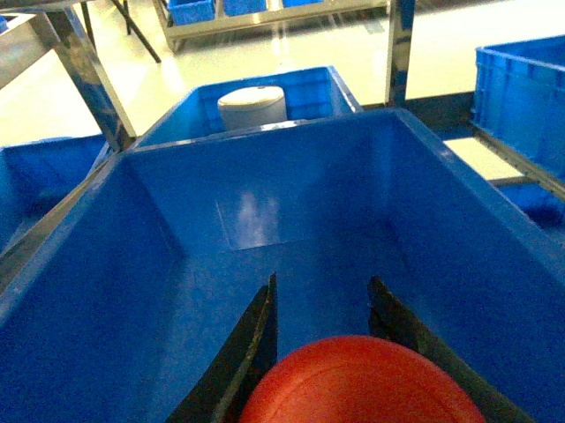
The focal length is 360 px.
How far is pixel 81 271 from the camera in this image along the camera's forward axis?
0.305m

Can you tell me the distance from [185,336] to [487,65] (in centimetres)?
76.5

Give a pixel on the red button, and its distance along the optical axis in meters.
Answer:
(357, 383), 0.060 meters

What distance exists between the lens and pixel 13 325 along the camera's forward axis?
8.98 inches

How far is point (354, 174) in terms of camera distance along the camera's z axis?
0.452 metres

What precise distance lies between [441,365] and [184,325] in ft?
1.306

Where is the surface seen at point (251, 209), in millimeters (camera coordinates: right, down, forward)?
(-54, -14, 475)

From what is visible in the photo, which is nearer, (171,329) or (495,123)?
(171,329)

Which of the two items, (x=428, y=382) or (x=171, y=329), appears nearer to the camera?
(x=428, y=382)

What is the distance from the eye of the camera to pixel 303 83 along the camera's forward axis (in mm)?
801

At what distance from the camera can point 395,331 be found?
75mm

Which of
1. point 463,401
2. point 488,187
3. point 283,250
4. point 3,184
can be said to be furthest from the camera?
point 3,184

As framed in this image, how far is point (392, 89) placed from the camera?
77.4cm

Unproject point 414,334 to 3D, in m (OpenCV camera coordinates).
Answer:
(0.024, 0.023, 0.070)

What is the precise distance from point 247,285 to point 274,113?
1.360ft

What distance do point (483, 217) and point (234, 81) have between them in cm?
69.5

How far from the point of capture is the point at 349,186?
1.511ft

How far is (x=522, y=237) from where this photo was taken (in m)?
0.214
